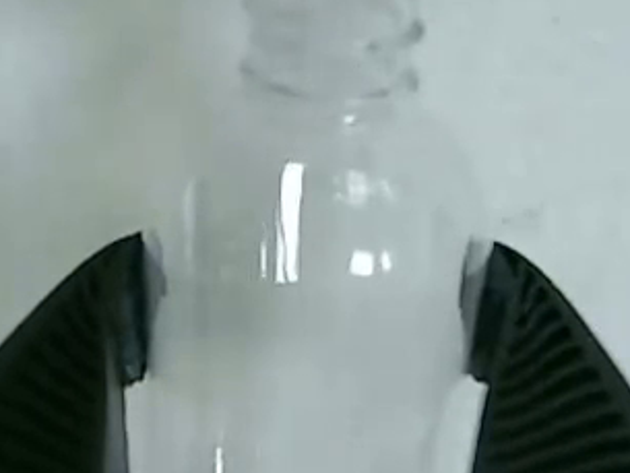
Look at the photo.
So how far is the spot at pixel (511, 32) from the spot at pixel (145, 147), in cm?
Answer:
6.7 cm
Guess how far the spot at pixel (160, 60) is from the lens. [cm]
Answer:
16.0 cm
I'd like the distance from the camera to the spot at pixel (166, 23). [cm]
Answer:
15.7 cm
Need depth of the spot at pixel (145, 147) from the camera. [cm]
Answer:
16.6 cm
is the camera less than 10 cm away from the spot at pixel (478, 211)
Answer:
no
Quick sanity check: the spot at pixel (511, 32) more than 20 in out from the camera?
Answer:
no
